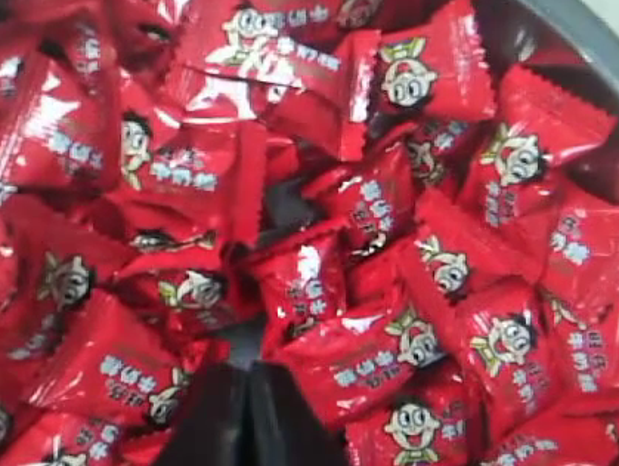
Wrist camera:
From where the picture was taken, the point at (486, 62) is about 178 mm away.
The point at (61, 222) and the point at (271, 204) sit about 50 mm from each other.
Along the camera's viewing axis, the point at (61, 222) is 157 mm out.
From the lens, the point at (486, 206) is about 180 mm away.
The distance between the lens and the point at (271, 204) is 177 mm.
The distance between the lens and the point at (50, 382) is 162 mm.
